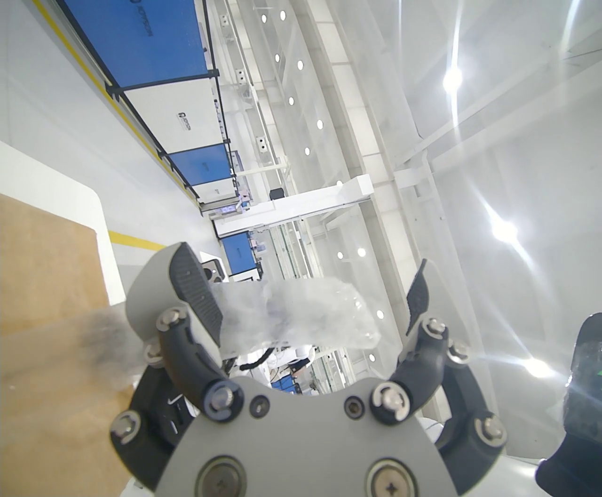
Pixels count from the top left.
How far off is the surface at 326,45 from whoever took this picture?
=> 4.77 meters
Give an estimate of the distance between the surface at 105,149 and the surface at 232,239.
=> 4.35 meters
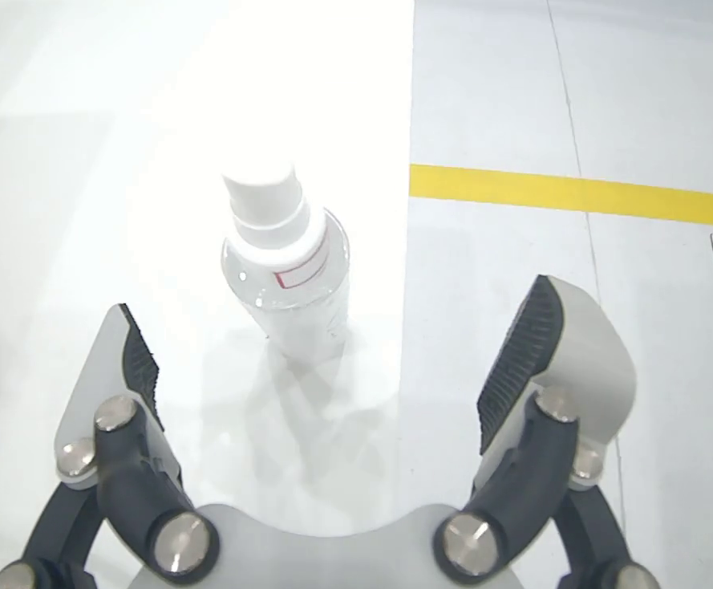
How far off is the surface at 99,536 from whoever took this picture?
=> 0.18 meters
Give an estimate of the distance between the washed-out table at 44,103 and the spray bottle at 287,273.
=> 0.28 meters
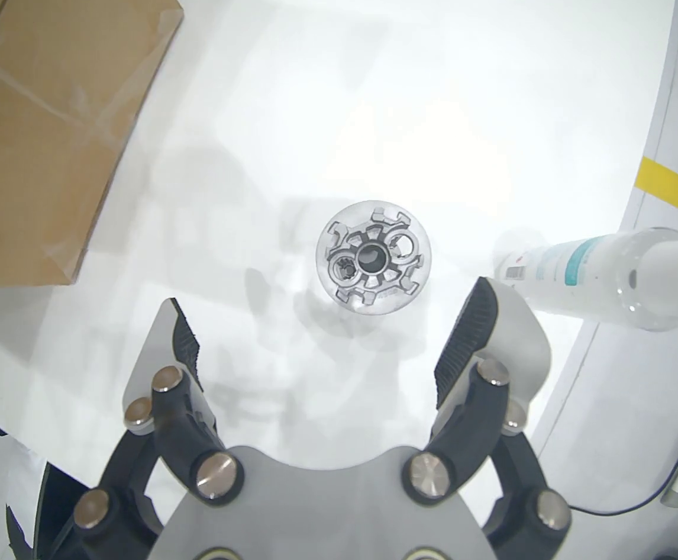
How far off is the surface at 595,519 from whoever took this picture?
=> 0.78 meters
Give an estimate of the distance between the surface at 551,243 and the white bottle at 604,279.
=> 0.10 meters
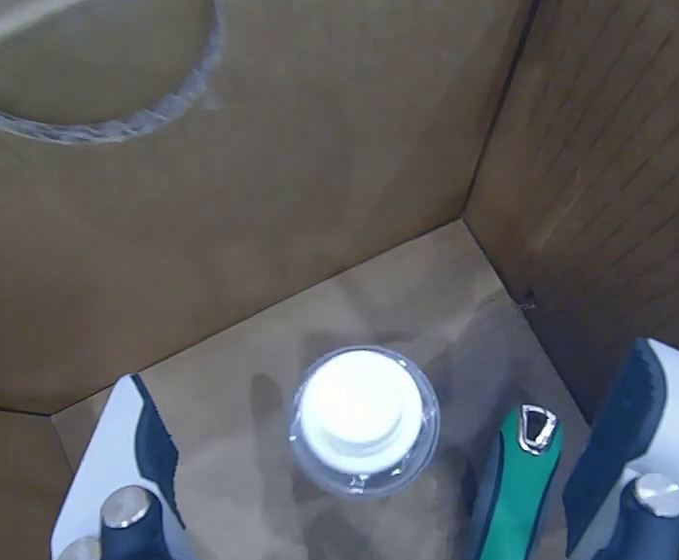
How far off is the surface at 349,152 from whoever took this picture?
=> 0.15 meters
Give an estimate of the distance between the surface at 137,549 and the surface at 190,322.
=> 0.13 meters
